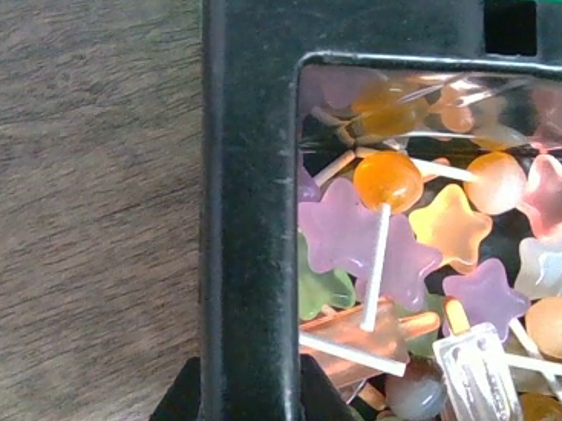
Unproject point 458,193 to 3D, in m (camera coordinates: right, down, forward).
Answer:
(0.041, -0.004, 0.143)

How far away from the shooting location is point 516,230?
0.151 metres

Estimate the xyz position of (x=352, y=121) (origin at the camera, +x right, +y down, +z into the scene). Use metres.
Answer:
(0.012, -0.015, 0.102)

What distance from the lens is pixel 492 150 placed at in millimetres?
145

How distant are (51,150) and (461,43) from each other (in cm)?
9.4

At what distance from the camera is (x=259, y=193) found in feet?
0.208

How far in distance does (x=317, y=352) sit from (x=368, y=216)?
0.031 metres

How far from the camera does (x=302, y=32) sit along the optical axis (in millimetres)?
64

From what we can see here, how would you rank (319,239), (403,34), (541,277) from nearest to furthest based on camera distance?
(403,34) → (319,239) → (541,277)

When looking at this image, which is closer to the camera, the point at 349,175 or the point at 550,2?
the point at 550,2

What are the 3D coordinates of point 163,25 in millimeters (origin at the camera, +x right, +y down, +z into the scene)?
(-27, -43, 136)

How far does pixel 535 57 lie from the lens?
0.072m

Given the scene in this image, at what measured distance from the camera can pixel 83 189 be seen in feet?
0.431

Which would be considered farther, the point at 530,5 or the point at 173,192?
the point at 173,192

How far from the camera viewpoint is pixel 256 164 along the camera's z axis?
0.063m

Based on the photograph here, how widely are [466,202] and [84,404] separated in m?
0.098

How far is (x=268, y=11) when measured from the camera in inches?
2.47

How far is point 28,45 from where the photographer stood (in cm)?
12.8

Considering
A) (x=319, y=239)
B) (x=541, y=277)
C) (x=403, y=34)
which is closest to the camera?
(x=403, y=34)

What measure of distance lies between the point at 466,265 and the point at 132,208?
0.259ft

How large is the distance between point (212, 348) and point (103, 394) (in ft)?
0.262

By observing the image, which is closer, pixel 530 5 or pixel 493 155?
pixel 530 5

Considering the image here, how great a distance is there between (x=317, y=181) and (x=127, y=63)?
0.051 metres
